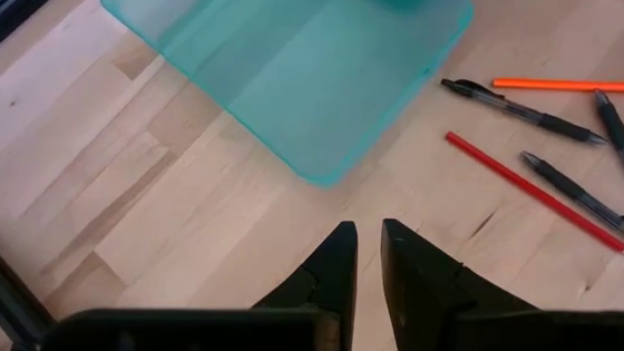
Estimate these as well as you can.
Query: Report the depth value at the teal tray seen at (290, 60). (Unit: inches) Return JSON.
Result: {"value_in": 13}
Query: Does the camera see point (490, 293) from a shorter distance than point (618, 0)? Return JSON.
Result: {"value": true}
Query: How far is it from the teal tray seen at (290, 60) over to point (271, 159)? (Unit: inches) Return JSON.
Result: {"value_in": 4}
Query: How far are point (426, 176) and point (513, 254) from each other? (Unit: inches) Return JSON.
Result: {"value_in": 4}
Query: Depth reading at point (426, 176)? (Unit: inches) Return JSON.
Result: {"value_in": 12}
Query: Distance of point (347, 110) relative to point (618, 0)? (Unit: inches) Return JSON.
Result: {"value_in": 11}
